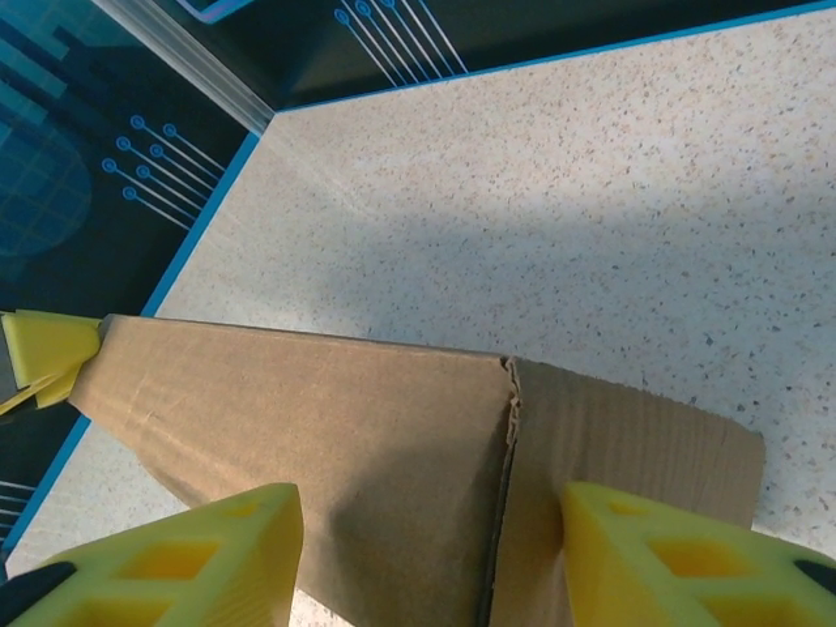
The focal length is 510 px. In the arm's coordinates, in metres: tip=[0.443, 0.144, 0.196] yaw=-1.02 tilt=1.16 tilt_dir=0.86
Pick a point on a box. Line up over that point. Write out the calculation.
Box: at (431, 457)
Spot straight below the gripper: (427, 508)
Gap right in the image ≈ 0.004 m
Gap up in the image ≈ 0.008 m
Image right, in the arm's axes = (cos(yaw), sin(yaw)) = (cos(-1.02), sin(-1.02)) = (0.523, -0.852)
Image up, in the arm's axes = (-sin(yaw), cos(yaw)) = (0.852, 0.523)
Move = gap right · image right + gap up · image up = 0.004 · (0.523, -0.852) + 0.008 · (0.852, 0.523) = (0.009, 0.001) m
Target = tip + move = (0.443, 0.144) + (0.009, 0.001) = (0.452, 0.145) m
Length of the move = √(0.009² + 0.001²) = 0.009 m
Lined up before the move (within 0.02 m)? 0.009 < 0.02, so yes
